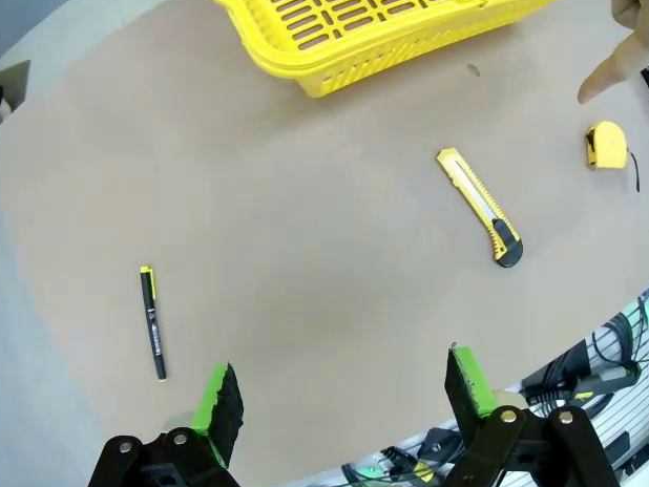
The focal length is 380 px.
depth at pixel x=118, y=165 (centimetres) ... 38
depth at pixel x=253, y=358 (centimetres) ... 40
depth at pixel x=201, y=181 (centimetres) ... 39
